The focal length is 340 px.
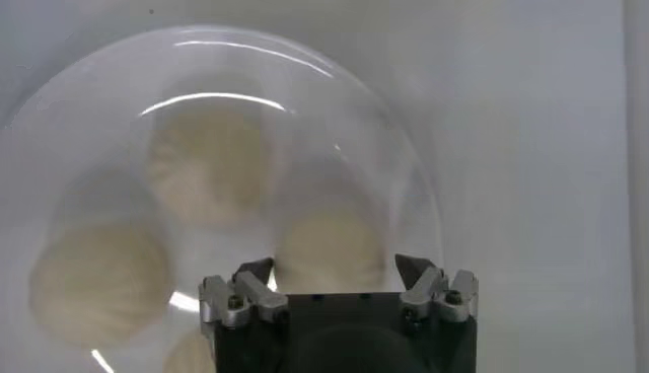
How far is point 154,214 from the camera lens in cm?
24.0

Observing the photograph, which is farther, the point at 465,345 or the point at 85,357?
the point at 85,357

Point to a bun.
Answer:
(330, 248)

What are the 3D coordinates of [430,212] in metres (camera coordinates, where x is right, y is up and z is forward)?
(0.079, -0.017, 0.261)

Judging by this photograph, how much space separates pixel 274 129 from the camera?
0.812 feet

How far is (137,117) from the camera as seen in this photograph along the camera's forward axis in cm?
23.7

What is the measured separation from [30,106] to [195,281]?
157 millimetres

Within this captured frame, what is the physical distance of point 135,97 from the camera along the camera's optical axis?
235mm

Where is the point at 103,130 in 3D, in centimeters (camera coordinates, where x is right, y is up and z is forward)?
(-15.7, 4.2, 23.3)

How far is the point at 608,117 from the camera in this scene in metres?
0.287

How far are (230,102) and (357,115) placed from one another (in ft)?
0.307

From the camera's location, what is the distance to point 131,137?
0.237 metres

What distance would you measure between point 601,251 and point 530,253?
0.217ft

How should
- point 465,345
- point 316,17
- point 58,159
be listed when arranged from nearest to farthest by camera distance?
point 465,345 < point 58,159 < point 316,17

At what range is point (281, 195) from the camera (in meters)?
0.255

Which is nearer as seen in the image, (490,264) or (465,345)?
(465,345)

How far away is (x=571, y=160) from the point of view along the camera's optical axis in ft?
0.924
